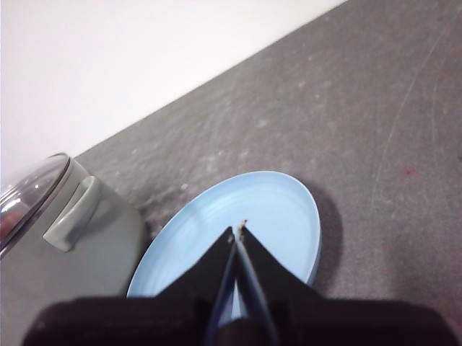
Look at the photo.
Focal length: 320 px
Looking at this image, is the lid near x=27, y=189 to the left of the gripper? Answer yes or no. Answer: Yes.
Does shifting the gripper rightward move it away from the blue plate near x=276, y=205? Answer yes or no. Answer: No.
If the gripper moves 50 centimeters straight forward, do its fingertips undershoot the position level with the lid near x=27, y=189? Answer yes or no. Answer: No.
